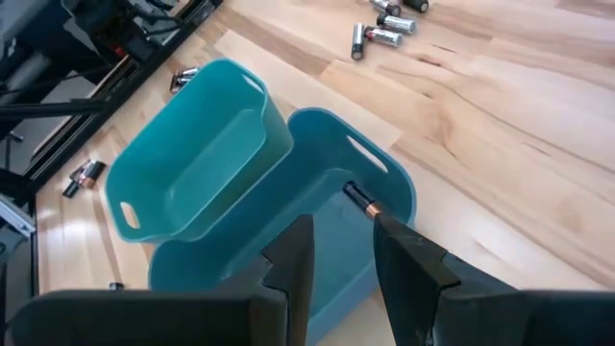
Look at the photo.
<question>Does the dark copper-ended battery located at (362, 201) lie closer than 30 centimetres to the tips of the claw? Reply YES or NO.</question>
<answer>YES</answer>
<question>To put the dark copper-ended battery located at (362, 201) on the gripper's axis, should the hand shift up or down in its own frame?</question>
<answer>down</answer>
